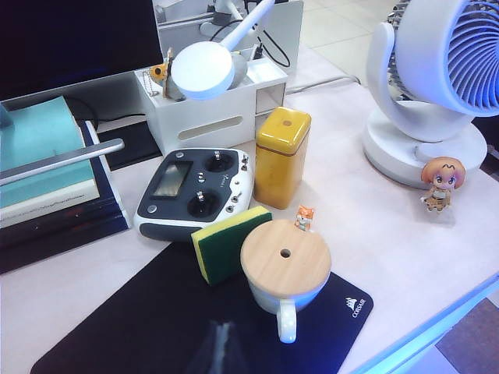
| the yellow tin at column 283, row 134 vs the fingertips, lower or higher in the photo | Higher. |
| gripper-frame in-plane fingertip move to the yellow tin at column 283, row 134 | 1.7 in to the right, 3.5 in down. |
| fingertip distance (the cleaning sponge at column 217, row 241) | 13.6 in. |
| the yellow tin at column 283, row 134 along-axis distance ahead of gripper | 15.4 in. |
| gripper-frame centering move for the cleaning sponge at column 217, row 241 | 1.6 in to the left, 7.5 in down. |
